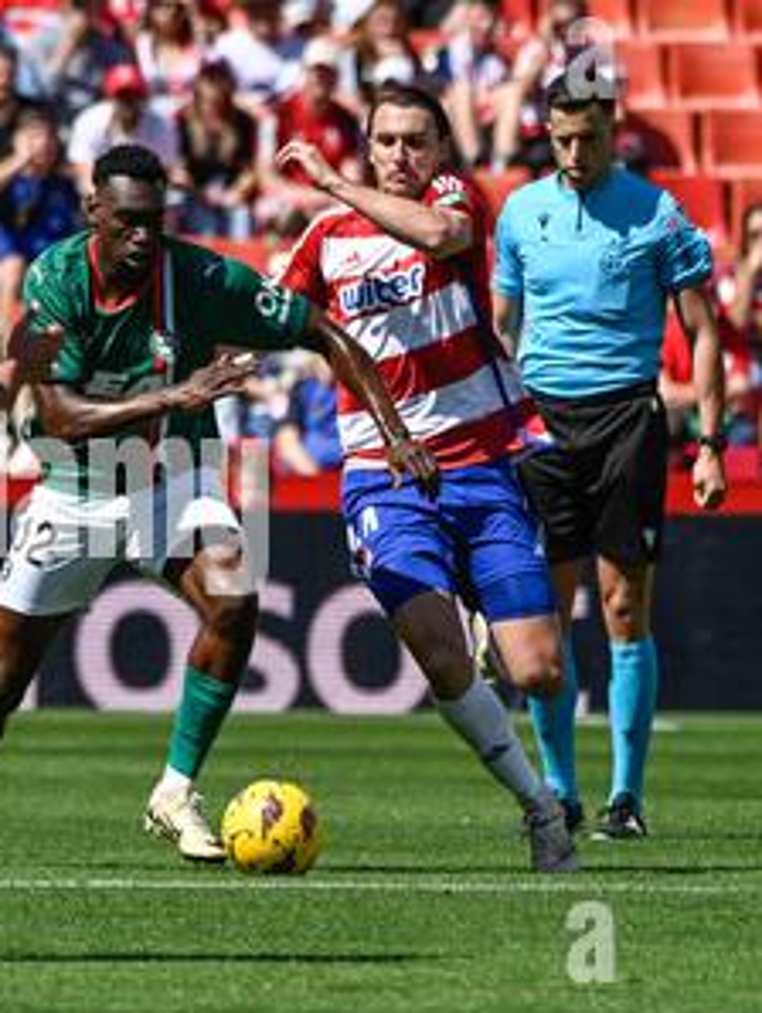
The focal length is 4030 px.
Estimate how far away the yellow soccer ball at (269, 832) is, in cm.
1265.6
